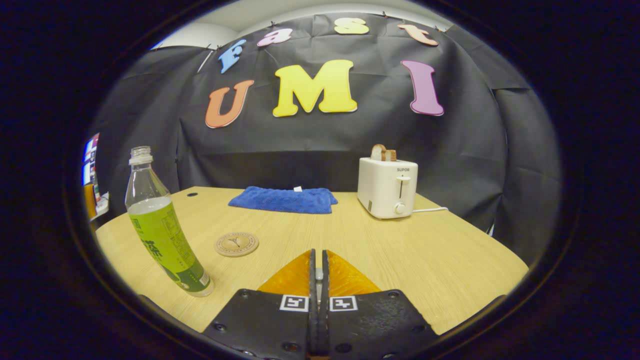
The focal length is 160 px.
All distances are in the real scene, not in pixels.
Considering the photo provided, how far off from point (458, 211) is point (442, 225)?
0.412 metres

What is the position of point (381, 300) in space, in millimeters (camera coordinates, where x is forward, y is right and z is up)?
(65, 34, -63)

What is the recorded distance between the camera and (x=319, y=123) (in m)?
0.604

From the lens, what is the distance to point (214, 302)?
12.9 centimetres

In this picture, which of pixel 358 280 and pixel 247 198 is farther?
pixel 247 198

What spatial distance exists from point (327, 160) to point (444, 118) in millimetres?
562

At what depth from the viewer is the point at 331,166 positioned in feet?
2.129

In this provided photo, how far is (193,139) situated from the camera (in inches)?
29.72

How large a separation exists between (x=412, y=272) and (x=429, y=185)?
1.791 ft

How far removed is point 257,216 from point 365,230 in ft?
0.915

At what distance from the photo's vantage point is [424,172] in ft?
1.891

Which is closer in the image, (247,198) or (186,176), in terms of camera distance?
(247,198)

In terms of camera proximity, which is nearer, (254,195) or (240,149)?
(254,195)

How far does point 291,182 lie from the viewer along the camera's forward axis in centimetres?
71.1

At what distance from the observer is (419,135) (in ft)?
1.721

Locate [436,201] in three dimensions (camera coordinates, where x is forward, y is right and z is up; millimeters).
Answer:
(598, 531, -29)

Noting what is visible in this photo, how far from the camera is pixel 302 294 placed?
0.268 ft
